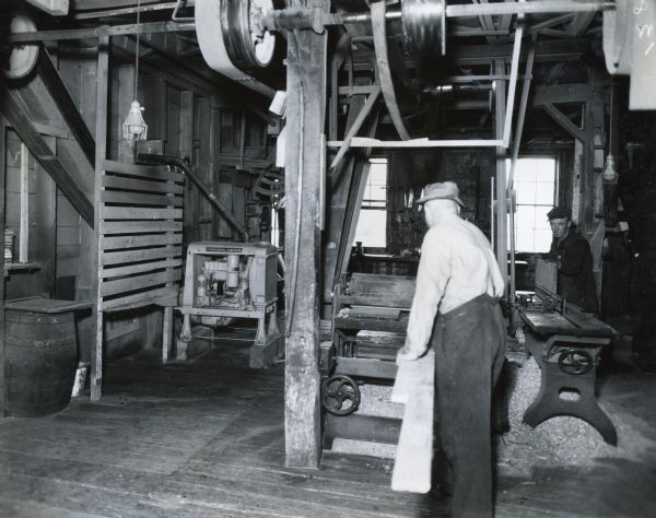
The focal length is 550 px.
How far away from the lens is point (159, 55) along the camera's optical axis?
7680 millimetres

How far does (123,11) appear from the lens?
16.3 feet

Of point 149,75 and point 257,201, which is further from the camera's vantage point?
point 257,201

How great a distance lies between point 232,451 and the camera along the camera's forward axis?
4484mm

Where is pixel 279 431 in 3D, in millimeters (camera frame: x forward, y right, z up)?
(4957, -437, -1546)

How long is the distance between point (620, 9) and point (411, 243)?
34.2 feet

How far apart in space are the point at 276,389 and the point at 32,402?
240cm

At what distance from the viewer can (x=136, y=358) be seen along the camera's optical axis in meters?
7.31

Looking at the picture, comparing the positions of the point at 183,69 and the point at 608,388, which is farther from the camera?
the point at 183,69

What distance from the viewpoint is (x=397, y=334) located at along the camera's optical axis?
20.4 ft

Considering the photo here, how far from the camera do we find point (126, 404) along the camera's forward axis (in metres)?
5.55

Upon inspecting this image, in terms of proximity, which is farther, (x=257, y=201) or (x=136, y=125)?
(x=257, y=201)

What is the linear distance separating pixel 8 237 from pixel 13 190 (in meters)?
0.51

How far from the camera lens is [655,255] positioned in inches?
276

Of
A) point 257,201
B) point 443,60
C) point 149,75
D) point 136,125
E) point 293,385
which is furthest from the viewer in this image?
point 257,201

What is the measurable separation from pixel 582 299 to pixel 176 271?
17.5 feet

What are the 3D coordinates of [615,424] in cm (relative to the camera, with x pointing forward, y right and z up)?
(535, 278, -160)

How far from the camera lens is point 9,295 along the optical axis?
5.63m

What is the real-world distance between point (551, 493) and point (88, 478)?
3315 millimetres

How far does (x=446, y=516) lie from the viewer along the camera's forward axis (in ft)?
11.7

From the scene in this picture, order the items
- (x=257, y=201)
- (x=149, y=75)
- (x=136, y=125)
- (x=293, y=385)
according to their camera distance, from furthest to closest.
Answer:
1. (x=257, y=201)
2. (x=149, y=75)
3. (x=136, y=125)
4. (x=293, y=385)

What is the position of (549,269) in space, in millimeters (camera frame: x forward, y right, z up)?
(6816, 2733, -128)

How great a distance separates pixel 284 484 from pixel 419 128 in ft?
30.7
